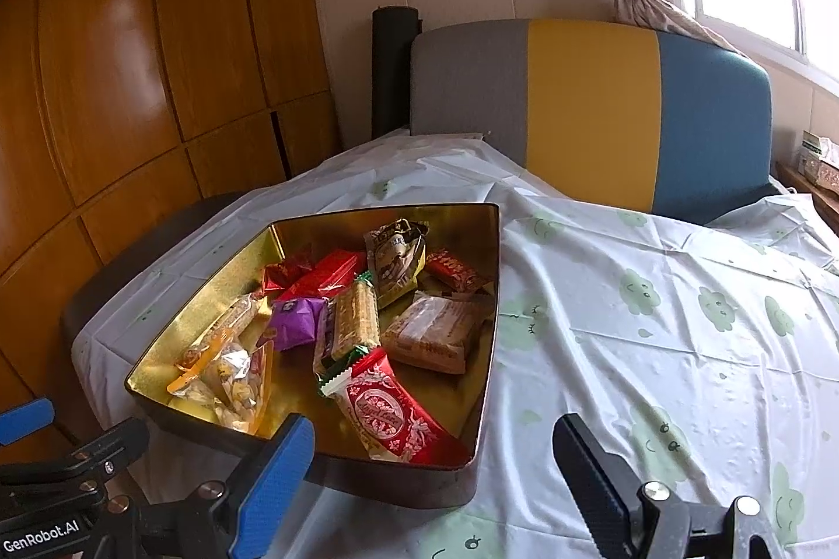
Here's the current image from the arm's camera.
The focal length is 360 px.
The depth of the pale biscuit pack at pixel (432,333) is two hundred forty-seven millimetres.
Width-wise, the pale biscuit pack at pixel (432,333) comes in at sixty-two millimetres.
